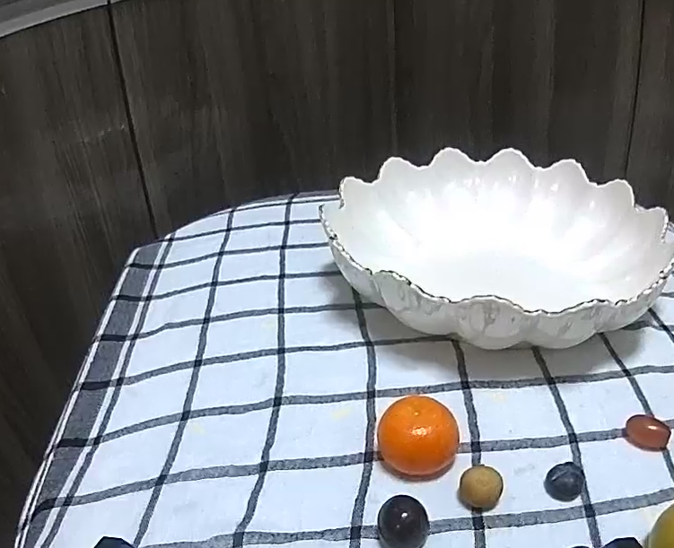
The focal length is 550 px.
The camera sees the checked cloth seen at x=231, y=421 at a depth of 335 millimeters.
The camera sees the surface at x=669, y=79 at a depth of 545 millimeters.
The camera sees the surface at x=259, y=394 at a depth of 356 millimeters.
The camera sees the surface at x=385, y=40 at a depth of 815 millimeters.
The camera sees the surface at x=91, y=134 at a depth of 542 millimeters.
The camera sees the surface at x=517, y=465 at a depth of 286 millimeters.
